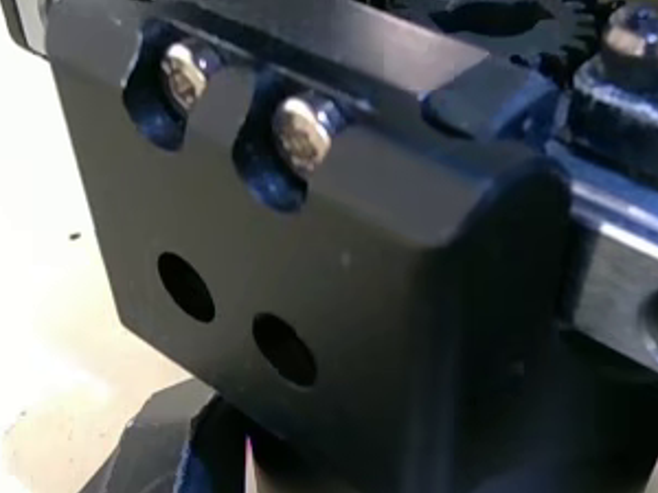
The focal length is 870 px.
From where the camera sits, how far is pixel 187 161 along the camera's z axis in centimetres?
6.4

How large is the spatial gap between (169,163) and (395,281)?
2.0 centimetres

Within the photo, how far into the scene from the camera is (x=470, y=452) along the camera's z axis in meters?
0.061

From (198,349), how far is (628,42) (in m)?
0.040

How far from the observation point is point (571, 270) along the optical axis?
59 mm

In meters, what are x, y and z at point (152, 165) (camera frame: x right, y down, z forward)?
(-0.013, -0.006, 0.067)

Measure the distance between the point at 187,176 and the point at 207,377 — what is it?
0.017 m

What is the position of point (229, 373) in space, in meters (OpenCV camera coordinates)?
(-0.008, 0.010, 0.069)

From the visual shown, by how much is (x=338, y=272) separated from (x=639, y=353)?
21 mm

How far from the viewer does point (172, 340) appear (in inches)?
2.87

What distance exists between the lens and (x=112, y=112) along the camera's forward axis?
68 mm

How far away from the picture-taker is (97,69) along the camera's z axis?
6.8 cm

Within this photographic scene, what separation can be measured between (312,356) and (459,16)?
3.1cm

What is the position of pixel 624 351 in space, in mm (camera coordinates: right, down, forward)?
(20, 7, 58)

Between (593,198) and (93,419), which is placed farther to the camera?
(93,419)

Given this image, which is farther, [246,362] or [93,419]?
[93,419]

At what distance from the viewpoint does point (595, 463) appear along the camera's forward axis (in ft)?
0.244

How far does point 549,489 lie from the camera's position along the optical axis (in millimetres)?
75

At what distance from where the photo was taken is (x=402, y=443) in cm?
5.9
